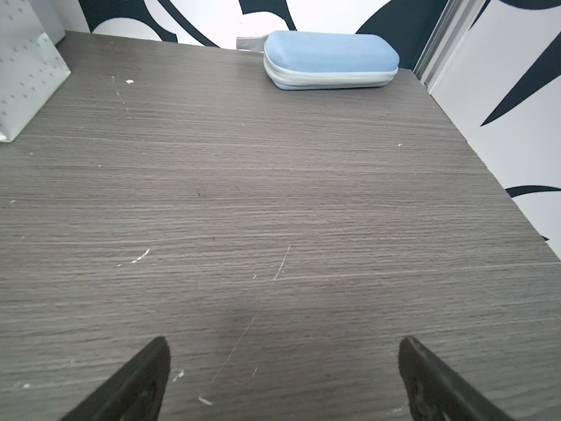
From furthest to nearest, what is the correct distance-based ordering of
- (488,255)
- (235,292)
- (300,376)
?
(488,255) > (235,292) > (300,376)

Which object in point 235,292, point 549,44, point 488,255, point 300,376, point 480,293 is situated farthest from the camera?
point 549,44

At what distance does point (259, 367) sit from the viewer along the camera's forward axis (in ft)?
0.416

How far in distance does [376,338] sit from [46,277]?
19.9 cm

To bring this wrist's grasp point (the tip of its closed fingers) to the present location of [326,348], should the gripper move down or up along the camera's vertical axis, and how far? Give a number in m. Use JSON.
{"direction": "down", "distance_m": 0.024}

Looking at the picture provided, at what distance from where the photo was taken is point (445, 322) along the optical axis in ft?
0.498

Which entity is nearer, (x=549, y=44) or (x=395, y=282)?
(x=395, y=282)

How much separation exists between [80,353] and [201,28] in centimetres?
40.1

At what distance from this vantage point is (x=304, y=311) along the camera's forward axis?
0.479ft

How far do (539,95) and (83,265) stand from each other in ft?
1.518

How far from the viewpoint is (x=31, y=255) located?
0.488 ft

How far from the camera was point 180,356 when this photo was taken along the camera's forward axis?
0.126 metres

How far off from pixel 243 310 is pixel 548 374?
19.2 centimetres

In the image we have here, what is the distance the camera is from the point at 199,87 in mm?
278

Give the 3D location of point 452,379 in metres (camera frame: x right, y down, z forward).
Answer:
(0.049, 0.045, 0.065)

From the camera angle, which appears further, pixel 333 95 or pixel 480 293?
pixel 333 95

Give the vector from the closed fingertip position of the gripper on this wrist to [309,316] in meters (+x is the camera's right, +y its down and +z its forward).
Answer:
(0.016, 0.010, 0.050)

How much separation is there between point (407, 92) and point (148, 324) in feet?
1.287

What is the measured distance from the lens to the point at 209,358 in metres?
0.127

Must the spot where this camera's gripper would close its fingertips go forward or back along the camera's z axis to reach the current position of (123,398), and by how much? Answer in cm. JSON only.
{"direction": "back", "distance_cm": 2.6}

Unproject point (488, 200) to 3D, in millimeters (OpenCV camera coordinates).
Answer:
(207, -9, 227)

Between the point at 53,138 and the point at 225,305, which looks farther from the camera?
the point at 53,138

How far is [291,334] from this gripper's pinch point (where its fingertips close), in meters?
0.047

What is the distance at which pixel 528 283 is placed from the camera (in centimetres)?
17.7

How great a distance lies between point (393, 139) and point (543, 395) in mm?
223

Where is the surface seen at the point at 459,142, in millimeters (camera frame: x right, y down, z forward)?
(217, -76, 278)

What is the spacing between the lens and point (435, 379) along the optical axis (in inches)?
2.73
